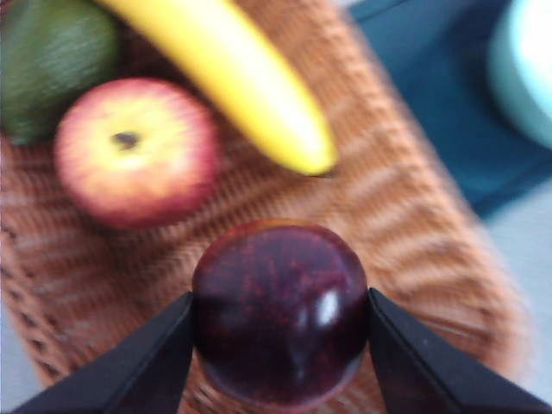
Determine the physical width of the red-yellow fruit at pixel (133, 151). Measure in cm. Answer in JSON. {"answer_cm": 6.9}
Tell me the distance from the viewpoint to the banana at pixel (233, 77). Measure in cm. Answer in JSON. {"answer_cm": 19.1}
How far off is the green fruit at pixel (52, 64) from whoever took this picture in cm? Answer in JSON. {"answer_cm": 17.9}
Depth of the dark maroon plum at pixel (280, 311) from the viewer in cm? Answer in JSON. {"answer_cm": 10.0}
